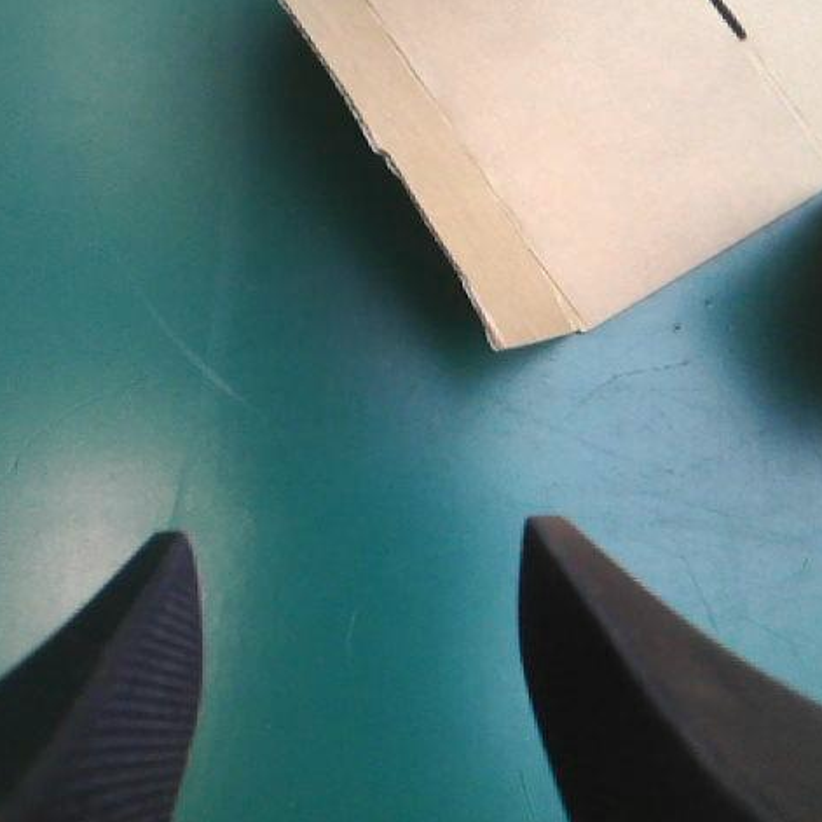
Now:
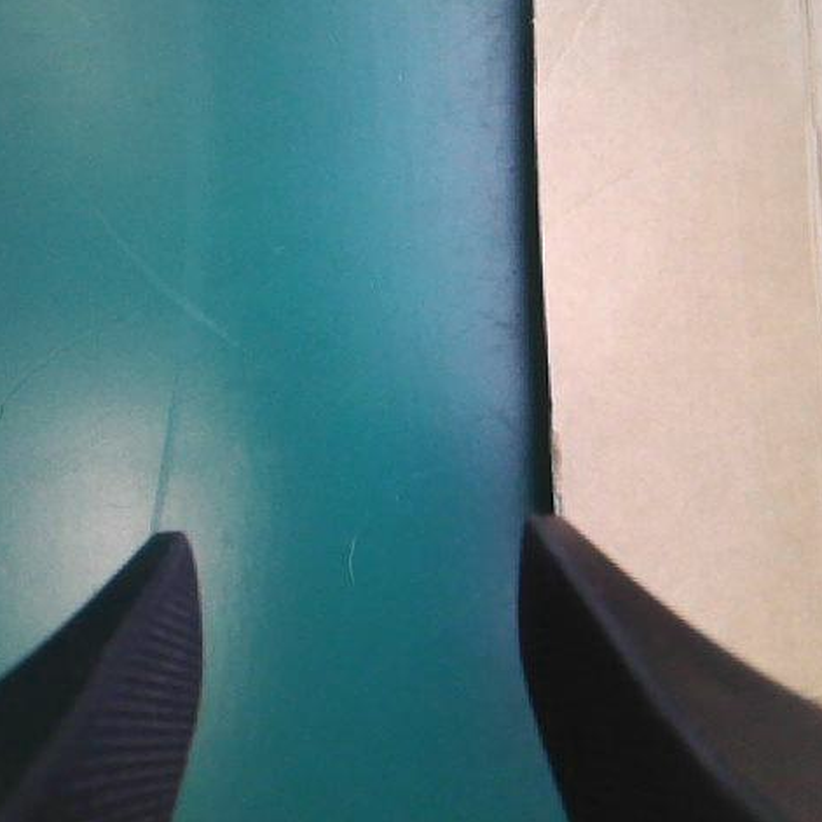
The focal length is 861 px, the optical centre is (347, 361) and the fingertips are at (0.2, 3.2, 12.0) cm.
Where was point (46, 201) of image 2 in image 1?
[76, 260]
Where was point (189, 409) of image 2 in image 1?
[201, 472]
